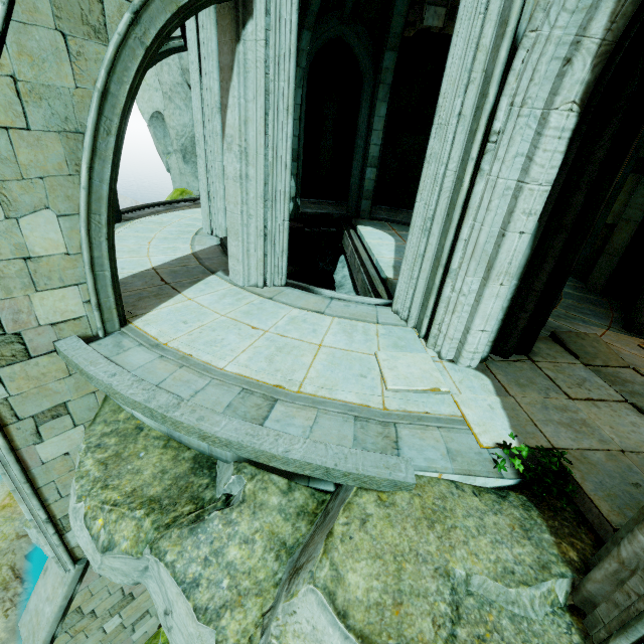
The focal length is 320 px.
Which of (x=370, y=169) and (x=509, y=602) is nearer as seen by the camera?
(x=509, y=602)

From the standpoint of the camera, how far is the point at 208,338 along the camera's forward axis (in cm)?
457

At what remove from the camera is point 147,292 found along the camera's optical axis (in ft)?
18.5

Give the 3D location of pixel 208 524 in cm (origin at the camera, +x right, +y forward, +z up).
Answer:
(-108, 307, -193)

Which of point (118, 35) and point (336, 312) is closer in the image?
point (118, 35)

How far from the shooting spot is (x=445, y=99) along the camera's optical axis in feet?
13.9

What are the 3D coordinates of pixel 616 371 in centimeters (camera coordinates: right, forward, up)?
(440, 481, -74)

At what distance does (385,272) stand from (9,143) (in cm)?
667

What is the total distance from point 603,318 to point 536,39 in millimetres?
5722

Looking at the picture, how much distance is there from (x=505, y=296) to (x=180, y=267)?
6.01 metres

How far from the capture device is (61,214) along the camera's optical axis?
11.8ft

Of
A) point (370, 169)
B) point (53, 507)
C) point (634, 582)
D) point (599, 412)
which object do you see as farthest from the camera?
point (370, 169)

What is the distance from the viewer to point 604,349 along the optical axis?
519cm

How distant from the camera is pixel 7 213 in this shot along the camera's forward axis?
129 inches

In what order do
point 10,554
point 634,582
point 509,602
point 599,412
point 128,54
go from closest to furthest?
point 634,582 → point 509,602 → point 128,54 → point 599,412 → point 10,554

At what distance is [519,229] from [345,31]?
35.2 feet

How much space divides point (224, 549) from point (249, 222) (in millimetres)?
4719

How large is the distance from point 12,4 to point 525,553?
20.4 ft

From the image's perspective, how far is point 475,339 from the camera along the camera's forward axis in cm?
432

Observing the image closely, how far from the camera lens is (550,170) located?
3316 millimetres

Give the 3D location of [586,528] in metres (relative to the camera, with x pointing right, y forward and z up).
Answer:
(2.24, 2.73, -1.75)

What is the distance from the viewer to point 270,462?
2.98 m

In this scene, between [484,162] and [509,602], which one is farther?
[484,162]
